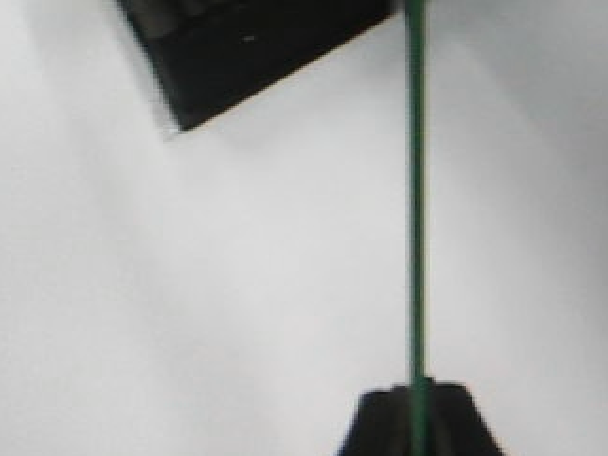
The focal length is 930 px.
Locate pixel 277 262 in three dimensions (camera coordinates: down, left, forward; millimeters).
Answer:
(11, 9, 312)

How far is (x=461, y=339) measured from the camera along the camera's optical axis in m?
0.273

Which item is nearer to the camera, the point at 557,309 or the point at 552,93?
the point at 557,309

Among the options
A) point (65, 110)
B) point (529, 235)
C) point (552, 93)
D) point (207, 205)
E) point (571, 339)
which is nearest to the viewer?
point (571, 339)

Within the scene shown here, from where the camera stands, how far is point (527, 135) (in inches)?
12.11

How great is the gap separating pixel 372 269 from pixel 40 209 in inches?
5.43

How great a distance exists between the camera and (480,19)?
1.136ft

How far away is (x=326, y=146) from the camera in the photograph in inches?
13.18

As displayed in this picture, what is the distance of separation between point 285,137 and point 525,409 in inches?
5.53

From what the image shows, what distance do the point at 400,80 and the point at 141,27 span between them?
0.361 feet

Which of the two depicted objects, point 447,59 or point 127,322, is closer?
point 127,322

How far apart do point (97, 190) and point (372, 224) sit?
0.112 metres

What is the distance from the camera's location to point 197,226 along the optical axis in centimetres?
33.3

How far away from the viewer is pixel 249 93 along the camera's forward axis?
1.187 ft

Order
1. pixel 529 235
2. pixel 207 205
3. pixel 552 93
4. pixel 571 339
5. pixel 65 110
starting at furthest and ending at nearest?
1. pixel 65 110
2. pixel 207 205
3. pixel 552 93
4. pixel 529 235
5. pixel 571 339

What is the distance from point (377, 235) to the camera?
12.01 inches

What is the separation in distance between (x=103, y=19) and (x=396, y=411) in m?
0.349

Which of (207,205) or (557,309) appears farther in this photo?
(207,205)

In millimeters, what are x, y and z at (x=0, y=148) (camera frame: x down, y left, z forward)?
(-32, 121, 391)

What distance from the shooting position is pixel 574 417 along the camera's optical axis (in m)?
0.248

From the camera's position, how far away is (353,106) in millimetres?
342

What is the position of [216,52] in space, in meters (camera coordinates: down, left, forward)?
(-0.065, 0.032, 0.350)

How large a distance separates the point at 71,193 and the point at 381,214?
0.411ft
